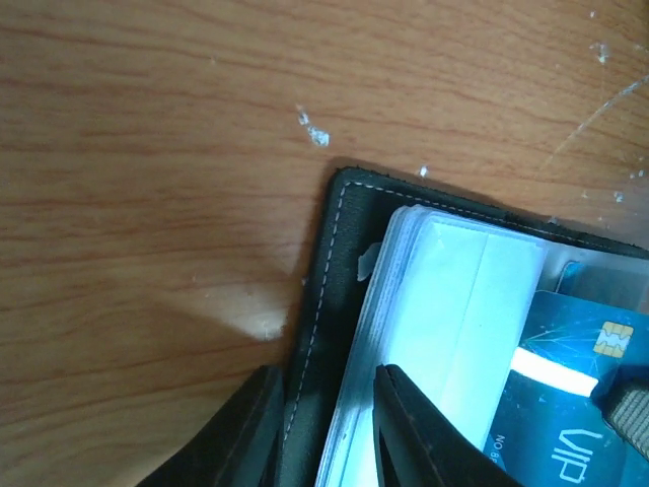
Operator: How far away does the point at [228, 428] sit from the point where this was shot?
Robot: 6.4 centimeters
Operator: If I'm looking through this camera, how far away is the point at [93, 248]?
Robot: 7.2 centimeters
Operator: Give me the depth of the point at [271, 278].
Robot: 9.0 centimeters
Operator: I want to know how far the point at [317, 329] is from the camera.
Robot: 9.8 centimeters
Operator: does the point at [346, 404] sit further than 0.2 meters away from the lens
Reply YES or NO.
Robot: NO
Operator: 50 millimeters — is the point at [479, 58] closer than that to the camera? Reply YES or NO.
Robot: NO
